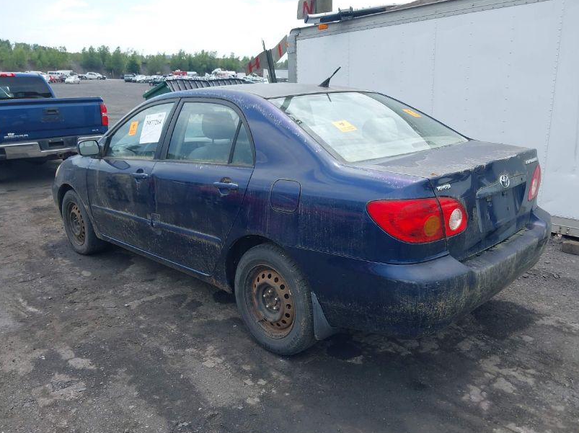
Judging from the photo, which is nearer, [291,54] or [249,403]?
[249,403]

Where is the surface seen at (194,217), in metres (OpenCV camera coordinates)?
(-0.67, 0.01, 3.48)

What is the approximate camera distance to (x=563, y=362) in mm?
3032

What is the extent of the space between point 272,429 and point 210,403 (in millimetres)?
409

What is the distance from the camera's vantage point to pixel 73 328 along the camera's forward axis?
3.59 meters

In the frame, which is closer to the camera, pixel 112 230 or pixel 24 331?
pixel 24 331

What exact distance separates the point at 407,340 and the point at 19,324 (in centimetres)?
282

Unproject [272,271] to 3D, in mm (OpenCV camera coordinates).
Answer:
(-103, 341, 3090)

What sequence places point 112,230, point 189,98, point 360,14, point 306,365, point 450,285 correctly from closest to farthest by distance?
1. point 450,285
2. point 306,365
3. point 189,98
4. point 112,230
5. point 360,14

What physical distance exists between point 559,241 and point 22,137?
814 cm

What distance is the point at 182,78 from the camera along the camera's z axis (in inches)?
416

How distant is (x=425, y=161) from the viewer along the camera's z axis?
113 inches

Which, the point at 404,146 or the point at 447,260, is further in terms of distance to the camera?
the point at 404,146

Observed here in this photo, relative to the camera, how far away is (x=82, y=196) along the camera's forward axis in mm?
4759

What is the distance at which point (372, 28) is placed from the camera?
21.6ft

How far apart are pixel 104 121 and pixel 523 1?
727 centimetres

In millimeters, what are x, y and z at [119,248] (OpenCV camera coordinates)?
(-1808, 337, 5279)

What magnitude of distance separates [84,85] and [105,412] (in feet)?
225

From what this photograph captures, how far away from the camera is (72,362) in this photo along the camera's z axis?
3159mm

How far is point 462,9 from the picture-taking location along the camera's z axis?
217 inches

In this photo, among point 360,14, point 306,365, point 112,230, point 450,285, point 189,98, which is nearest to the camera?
point 450,285

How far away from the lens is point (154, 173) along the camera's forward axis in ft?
12.4

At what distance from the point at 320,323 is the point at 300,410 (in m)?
0.49
